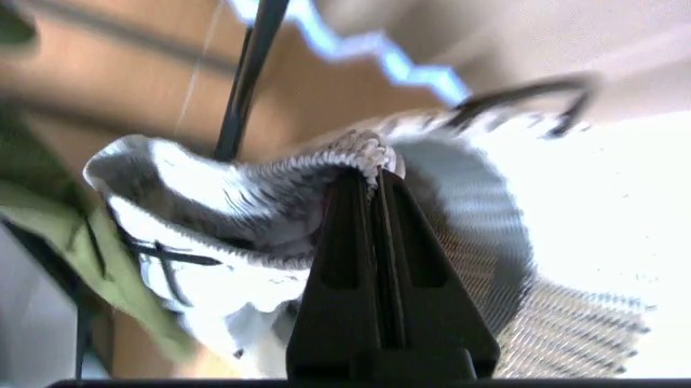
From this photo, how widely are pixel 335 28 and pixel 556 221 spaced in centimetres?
55.6

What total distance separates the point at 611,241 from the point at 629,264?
35mm

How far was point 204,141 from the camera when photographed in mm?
643

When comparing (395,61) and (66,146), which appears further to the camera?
(395,61)

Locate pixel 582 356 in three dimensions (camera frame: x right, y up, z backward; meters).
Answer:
(0.315, -0.213, -0.459)

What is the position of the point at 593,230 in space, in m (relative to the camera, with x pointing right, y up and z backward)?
(0.346, -0.050, -0.483)

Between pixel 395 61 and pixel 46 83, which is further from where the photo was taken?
pixel 395 61

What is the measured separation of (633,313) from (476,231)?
243 mm

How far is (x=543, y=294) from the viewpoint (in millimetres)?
542

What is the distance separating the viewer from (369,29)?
0.73 m

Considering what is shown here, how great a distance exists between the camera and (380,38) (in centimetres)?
75.8

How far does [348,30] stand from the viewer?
0.74m

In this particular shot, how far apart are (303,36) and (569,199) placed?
0.56m

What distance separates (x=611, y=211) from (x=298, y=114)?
1.788 feet

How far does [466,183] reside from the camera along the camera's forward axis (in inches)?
23.59

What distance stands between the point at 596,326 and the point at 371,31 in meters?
0.65

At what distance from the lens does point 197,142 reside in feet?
2.10

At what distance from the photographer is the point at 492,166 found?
0.54m

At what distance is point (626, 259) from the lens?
46.5 cm

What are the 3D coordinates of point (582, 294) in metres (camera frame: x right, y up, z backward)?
(0.346, -0.145, -0.504)

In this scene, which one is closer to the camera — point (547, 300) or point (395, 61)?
point (547, 300)
